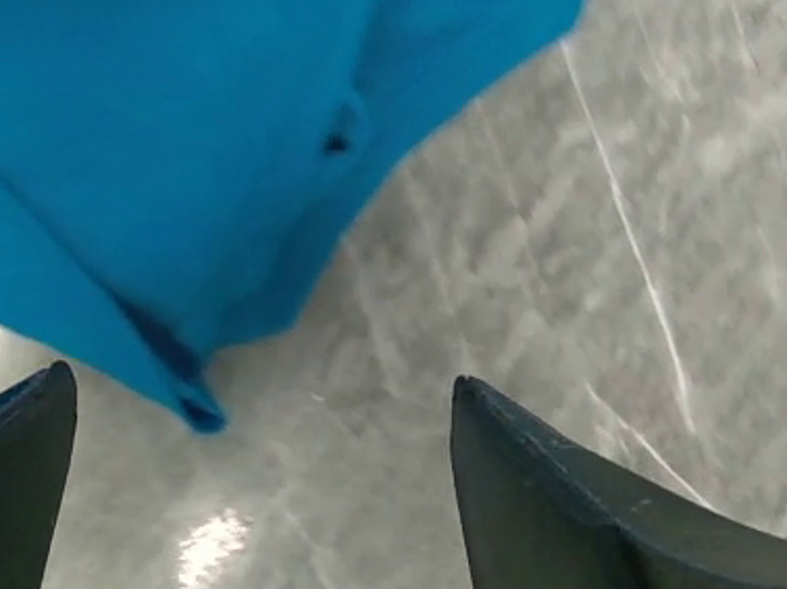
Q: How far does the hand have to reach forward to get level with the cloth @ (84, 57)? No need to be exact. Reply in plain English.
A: The gripper's remaining advance to be level with the cloth @ (84, 57) is 9cm.
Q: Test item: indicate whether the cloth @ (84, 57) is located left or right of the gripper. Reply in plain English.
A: To bring the tool in line with the cloth @ (84, 57), nudge it left.
